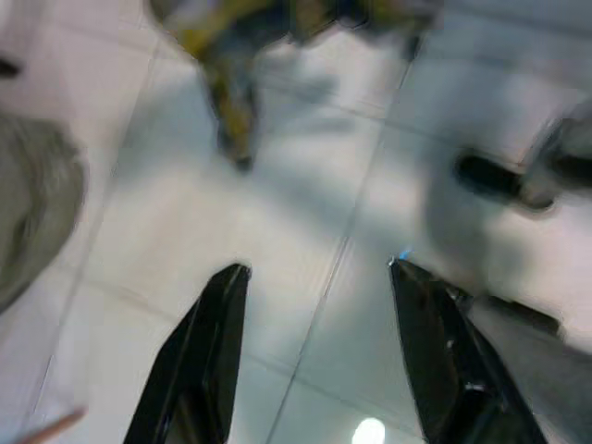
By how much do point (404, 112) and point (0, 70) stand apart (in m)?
0.934

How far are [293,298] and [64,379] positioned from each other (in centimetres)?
61.2

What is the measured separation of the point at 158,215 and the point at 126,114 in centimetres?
24.9

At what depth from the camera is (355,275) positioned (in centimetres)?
75.5

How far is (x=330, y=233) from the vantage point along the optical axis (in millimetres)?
757

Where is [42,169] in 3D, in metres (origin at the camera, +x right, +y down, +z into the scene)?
(-0.545, -0.106, 0.792)

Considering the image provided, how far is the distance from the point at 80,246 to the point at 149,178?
241 mm

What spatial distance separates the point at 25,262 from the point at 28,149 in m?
0.243

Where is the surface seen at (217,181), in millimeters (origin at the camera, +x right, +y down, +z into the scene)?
(-175, -83, 821)

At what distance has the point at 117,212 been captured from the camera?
86.8cm

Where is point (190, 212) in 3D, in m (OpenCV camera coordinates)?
(-0.240, -0.016, 0.833)

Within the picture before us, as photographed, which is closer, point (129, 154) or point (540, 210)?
point (540, 210)

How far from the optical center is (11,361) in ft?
3.026

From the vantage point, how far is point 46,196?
2.617 feet

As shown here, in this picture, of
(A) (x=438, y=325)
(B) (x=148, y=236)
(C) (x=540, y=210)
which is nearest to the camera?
(A) (x=438, y=325)

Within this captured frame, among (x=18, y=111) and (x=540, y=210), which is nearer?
(x=540, y=210)

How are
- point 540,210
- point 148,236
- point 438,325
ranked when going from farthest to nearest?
point 148,236, point 540,210, point 438,325

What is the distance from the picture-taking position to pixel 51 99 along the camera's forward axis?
895 millimetres

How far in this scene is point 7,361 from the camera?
36.39 inches

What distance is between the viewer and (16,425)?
36.28 inches

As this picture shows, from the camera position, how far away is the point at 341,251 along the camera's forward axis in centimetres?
75.2

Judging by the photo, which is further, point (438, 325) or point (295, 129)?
point (295, 129)

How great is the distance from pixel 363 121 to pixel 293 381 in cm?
55.5
